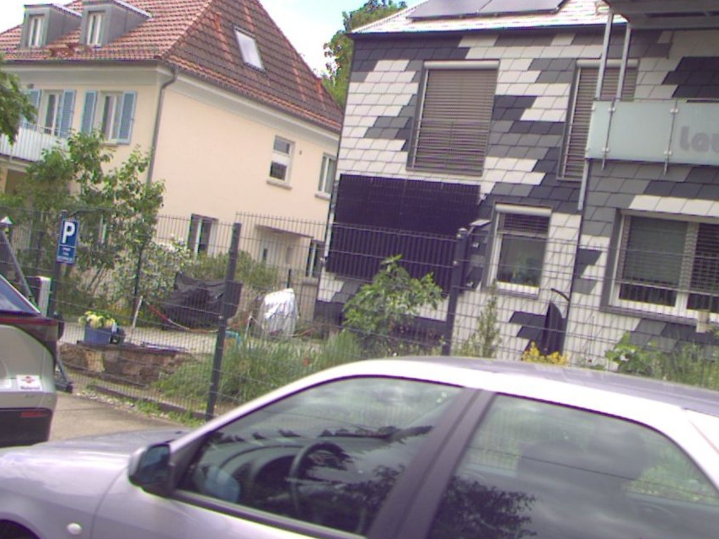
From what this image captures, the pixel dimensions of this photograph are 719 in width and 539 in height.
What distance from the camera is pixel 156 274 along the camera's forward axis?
799 inches

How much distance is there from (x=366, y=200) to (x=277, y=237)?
9.90 metres

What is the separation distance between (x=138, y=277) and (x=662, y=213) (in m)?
12.3

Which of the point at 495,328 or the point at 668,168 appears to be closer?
the point at 668,168

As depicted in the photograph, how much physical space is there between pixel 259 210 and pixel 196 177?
266 cm

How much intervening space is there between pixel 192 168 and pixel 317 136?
5.18 meters

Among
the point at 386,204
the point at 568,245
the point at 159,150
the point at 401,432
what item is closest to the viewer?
the point at 401,432

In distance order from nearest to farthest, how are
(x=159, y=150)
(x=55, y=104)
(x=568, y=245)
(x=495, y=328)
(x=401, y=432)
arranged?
(x=401, y=432), (x=495, y=328), (x=568, y=245), (x=159, y=150), (x=55, y=104)

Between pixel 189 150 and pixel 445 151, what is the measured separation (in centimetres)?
960

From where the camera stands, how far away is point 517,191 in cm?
1599

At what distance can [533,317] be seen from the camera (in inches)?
610

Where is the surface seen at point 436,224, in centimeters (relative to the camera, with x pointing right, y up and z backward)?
(158, 88, -1695)

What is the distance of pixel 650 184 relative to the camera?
13030 mm

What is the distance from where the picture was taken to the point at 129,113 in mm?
23784

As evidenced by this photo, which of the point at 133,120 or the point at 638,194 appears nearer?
the point at 638,194

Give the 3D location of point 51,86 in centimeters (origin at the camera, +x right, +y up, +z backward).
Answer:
(-905, 522, -2610)

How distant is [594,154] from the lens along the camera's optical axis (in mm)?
13603

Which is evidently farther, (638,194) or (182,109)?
(182,109)

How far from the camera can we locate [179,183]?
24146mm

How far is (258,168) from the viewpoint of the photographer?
26493 millimetres

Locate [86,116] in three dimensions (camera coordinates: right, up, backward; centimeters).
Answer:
(-771, 417, -2490)

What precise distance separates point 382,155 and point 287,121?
9383 millimetres

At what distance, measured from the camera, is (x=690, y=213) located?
12595 millimetres
